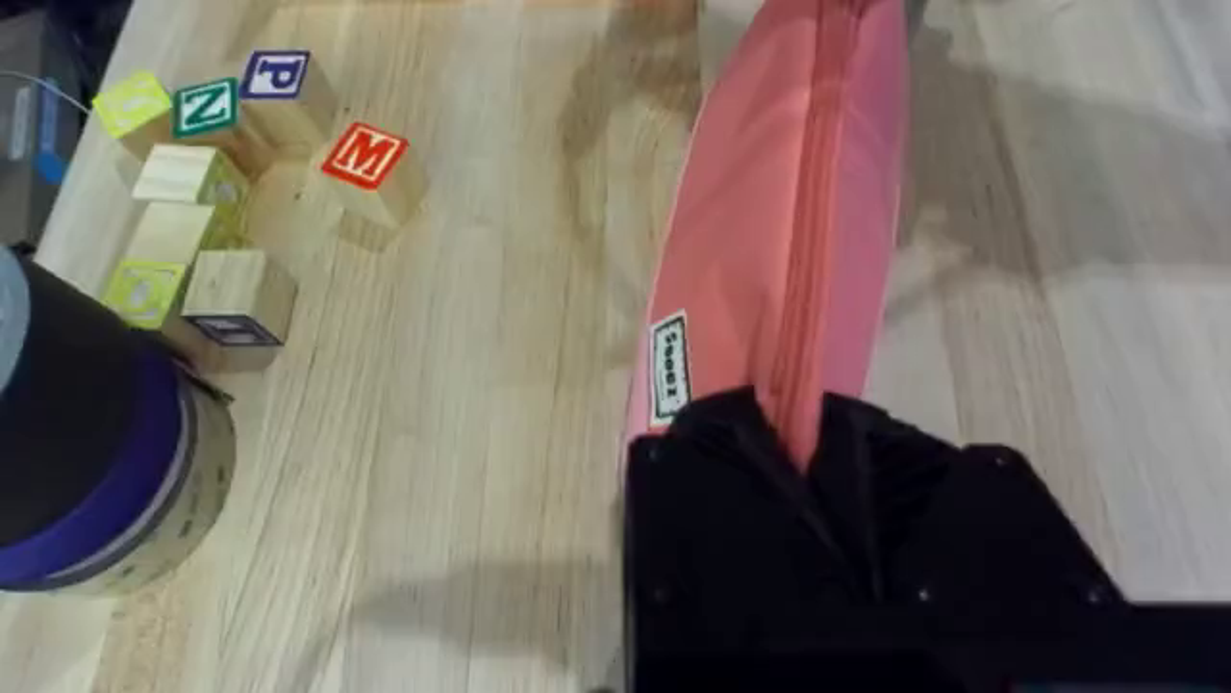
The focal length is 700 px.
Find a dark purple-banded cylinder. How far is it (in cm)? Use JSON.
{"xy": [87, 482], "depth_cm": 22.4}
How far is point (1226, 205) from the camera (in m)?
0.30
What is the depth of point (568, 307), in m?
0.30
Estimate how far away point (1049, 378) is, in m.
0.27
